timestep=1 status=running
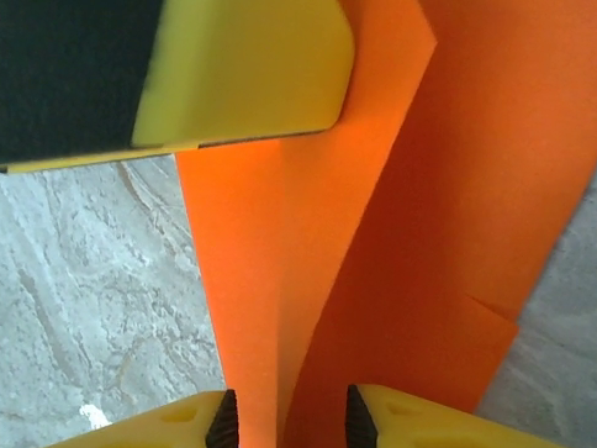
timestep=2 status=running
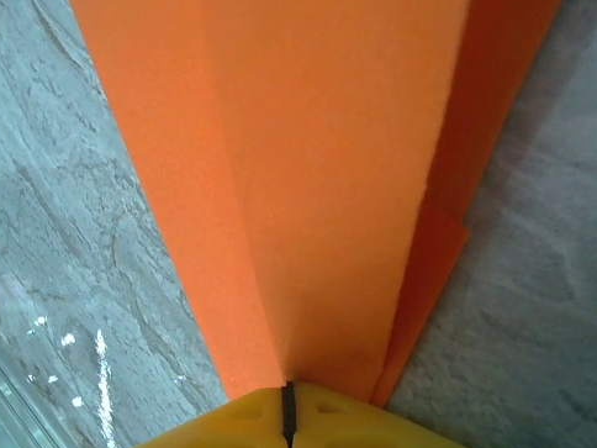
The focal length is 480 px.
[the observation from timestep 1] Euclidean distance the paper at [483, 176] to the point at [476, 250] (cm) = 1.3
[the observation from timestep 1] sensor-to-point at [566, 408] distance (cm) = 8.2
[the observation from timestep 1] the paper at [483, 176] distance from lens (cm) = 8.8
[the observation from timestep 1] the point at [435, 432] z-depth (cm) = 7.1
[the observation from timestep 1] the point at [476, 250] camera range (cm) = 8.8
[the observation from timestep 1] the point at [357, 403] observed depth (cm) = 8.3
